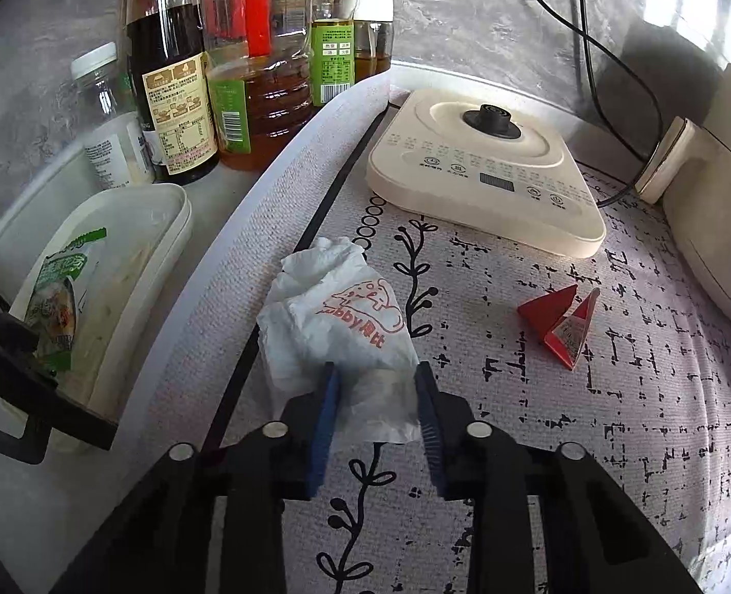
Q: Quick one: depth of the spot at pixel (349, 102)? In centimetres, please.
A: 24.1
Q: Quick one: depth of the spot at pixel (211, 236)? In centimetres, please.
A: 18.1
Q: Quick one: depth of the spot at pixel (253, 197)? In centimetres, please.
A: 14.8
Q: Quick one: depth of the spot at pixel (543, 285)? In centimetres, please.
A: 17.1
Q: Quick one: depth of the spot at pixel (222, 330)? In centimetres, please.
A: 13.0
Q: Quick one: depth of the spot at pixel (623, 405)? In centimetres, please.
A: 12.4
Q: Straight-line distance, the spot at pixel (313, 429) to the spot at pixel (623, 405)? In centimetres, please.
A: 16.5
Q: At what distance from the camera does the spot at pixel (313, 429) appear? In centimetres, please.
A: 7.7
